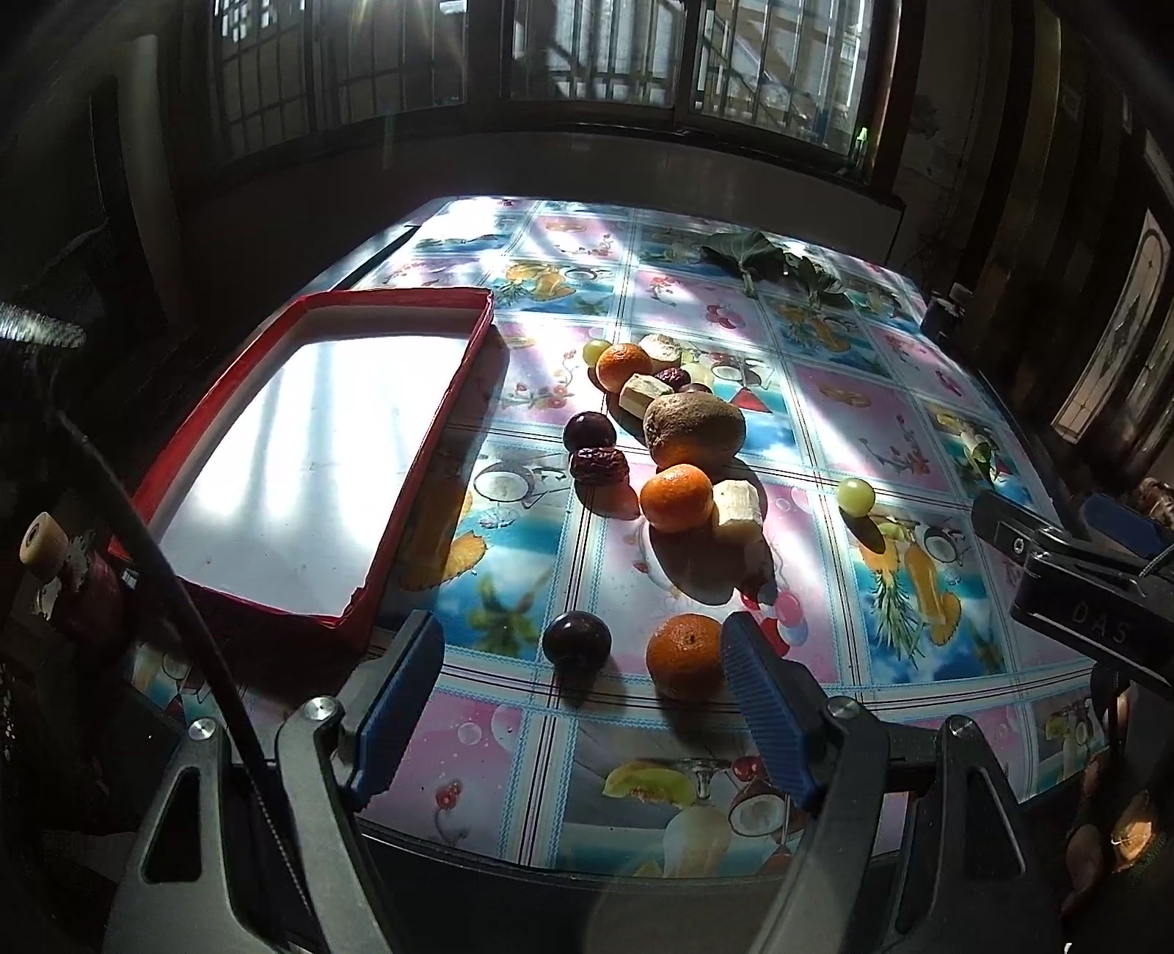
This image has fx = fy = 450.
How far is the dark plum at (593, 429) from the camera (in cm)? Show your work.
Actual span ~ 3.0 cm
Edges: (562, 436), (613, 426)
Apparent span = sqrt((613 - 562)**2 + (436 - 426)**2) = 52 px
Distance from the camera = focal length * actual span / apparent span = 450 * 3.0 / 52 = 26.0 cm
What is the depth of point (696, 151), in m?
1.01
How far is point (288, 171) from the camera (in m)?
1.05
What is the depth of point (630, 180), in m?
1.11
